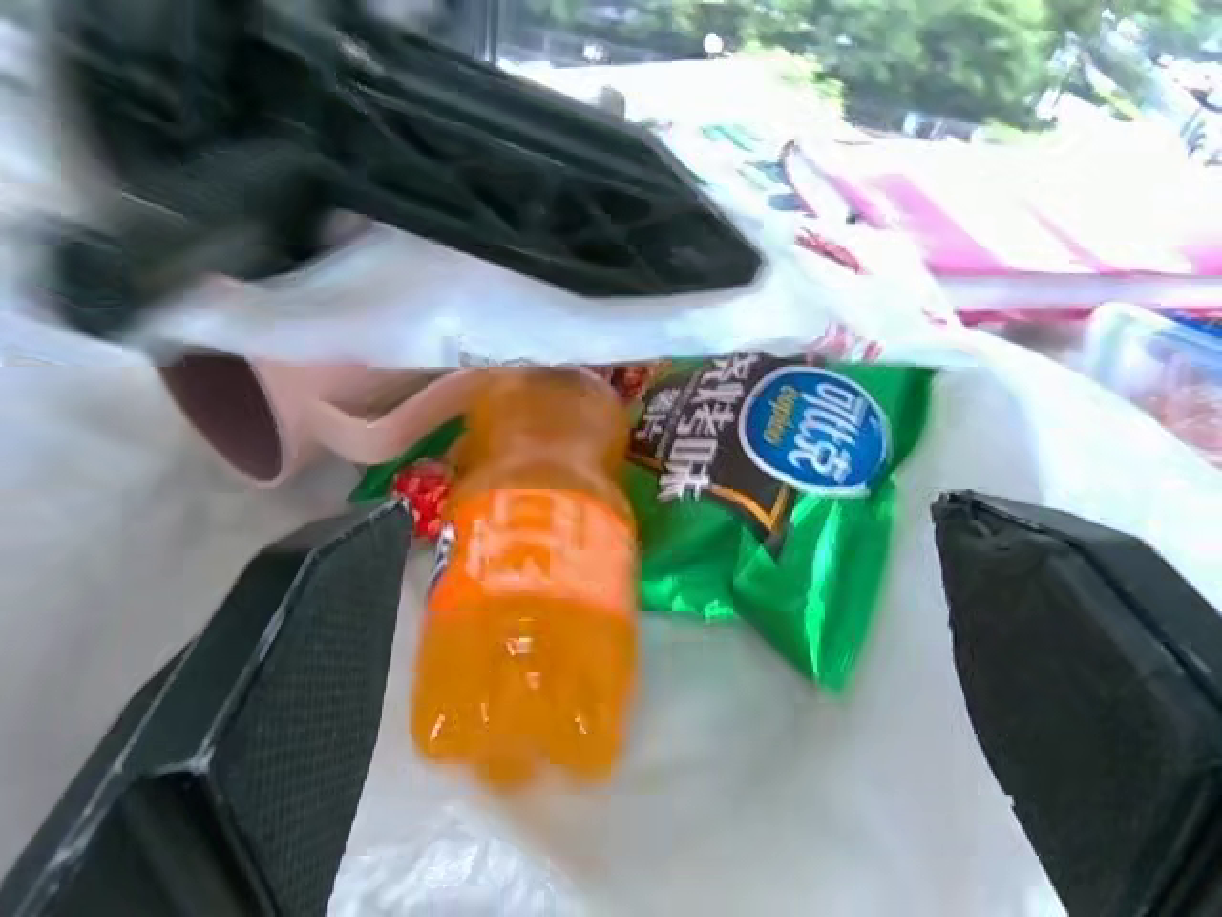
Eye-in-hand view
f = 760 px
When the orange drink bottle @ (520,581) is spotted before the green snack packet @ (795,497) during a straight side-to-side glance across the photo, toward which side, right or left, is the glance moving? right
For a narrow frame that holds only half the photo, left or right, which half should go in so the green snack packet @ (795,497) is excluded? left
